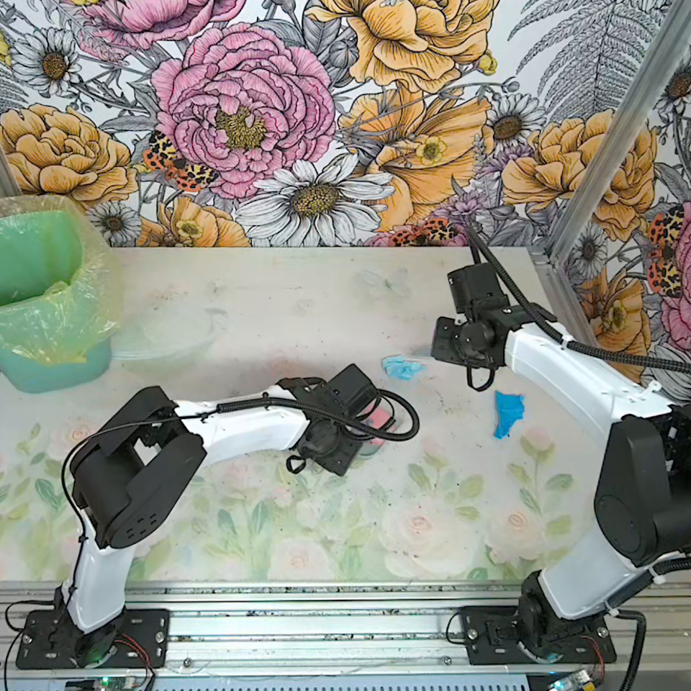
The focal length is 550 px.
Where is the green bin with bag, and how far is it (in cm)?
(36, 280), 100.0 cm
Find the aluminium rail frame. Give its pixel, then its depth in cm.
(247, 648), 74.8 cm
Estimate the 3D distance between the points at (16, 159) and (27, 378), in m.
0.43
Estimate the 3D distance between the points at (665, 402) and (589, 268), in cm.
74.8
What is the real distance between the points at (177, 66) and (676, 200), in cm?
87.7
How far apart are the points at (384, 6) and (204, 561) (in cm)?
91.0
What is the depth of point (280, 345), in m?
1.07
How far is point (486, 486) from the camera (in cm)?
90.1
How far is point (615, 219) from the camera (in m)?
1.08
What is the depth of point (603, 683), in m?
0.72
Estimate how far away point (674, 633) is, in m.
0.78
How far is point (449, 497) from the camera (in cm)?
88.9
